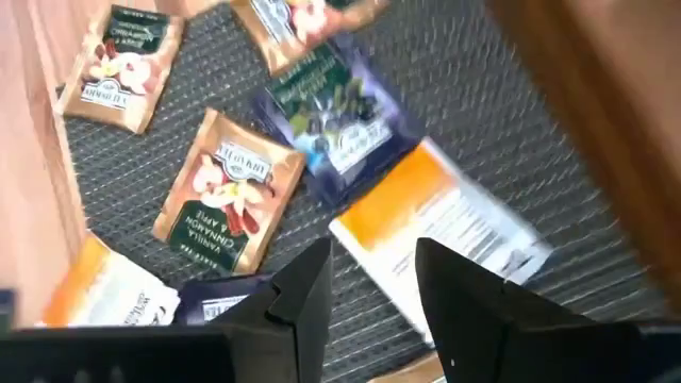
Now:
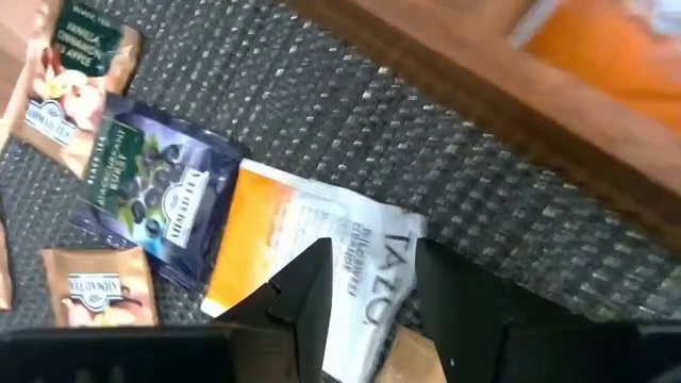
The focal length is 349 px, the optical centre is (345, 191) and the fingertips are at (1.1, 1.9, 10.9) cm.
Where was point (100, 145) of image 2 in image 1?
[308, 60]
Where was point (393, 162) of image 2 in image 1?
[546, 200]
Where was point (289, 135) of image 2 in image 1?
[465, 146]
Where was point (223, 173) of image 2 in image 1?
[405, 139]
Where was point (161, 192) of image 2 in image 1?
[344, 122]
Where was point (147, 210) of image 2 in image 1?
[324, 129]
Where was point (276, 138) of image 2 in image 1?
[455, 140]
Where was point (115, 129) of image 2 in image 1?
[330, 56]
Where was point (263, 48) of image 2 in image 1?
[479, 74]
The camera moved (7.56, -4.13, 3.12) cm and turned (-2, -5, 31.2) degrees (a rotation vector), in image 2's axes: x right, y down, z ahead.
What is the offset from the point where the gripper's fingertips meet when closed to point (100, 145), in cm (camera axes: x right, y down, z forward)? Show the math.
Match in image 1: (308, 60)
Lens distortion: small
With the camera's turn undone = (308, 60) rotated by (2, 5, -31.2) degrees = (271, 79)
Disparity in x = 271 - 100 = 171 px
Pixels from centre = 271 - 345 = -74 px
Depth = (focal length · move right - pixels from centre · move ahead) / disparity = (349 · 7.56 - (-74) · 3.12) / 171 = (2638.44 - (-230.88)) / 171 = 2869.32 / 171 = 16.8 cm
Right of the camera ≈ -12.0 cm
Down from the camera ≈ -2.3 cm
Offset = (right, down, depth) - fingertips = (-12.0, -2.3, 16.8) - (1.1, 1.9, 10.9) = (-13.1, -4.2, 5.9) cm
Between the fingers? no
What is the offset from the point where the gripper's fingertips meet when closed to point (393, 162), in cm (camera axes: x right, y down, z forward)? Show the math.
Match in image 1: (546, 200)
Lens distortion: small
With the camera's turn undone = (546, 200) rotated by (2, 5, -31.2) degrees = (559, 68)
Disparity in x = 559 - 393 = 166 px
Pixels from centre = 559 - 345 = 214 px
Depth = (focal length · move right - pixels from centre · move ahead) / disparity = (349 · 7.56 - 214 · 3.12) / 166 = (2638.44 - 667.68) / 166 = 1970.76 / 166 = 11.9 cm
Right of the camera = (x - centre x) · depth / focal length = (393 - 345) · 11.9 / 349 = 1.6 cm
Down from the camera = (y - centre y) · depth / focal length = (162 - 191) · 11.9 / 349 = -1.0 cm
Offset = (right, down, depth) - fingertips = (1.6, -1.0, 11.9) - (1.1, 1.9, 10.9) = (0.5, -2.9, 1.0) cm
Between the fingers? no
